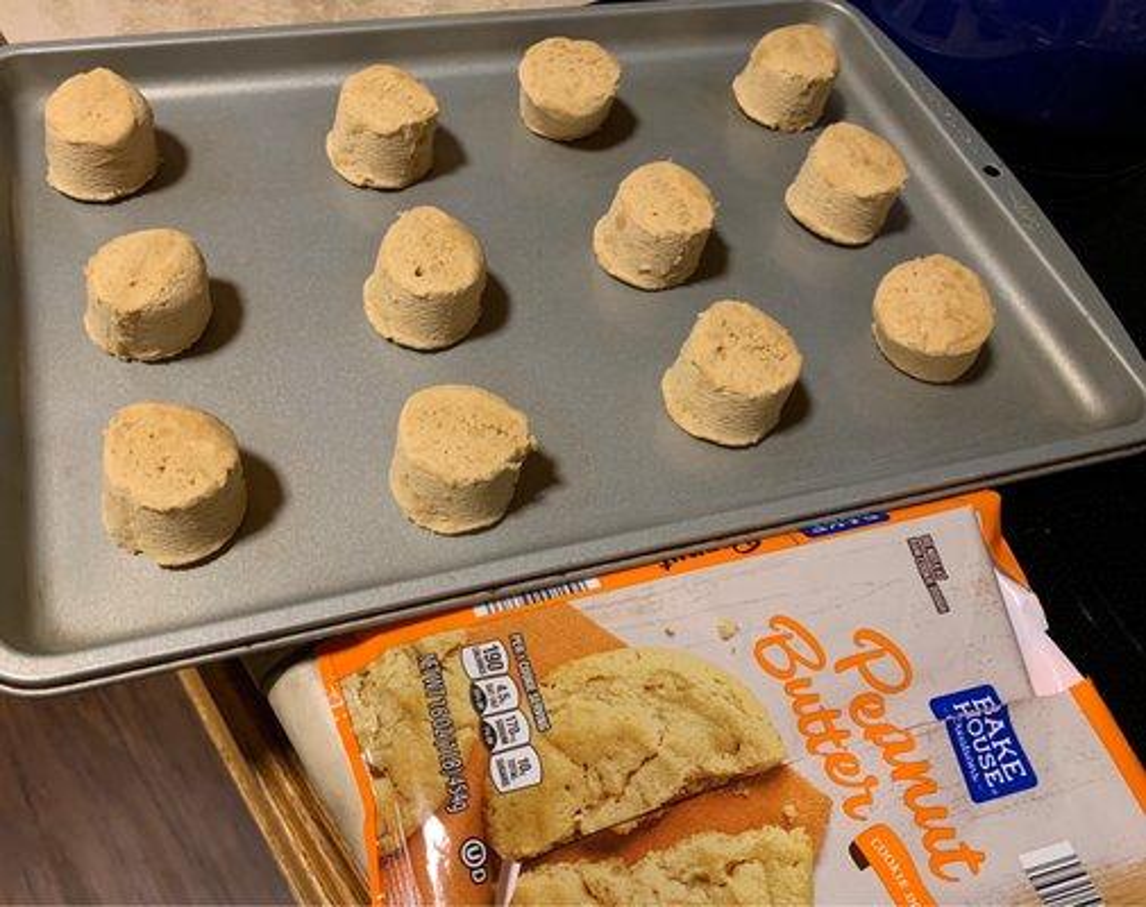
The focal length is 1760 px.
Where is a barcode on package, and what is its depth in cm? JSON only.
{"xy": [536, 597], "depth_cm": 45.2}
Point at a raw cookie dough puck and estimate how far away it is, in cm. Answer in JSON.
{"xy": [171, 481], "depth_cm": 44.3}
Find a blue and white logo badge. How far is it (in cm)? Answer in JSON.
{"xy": [986, 742], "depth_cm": 44.8}
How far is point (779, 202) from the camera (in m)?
0.573
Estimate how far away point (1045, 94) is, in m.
0.567
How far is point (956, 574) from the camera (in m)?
0.470
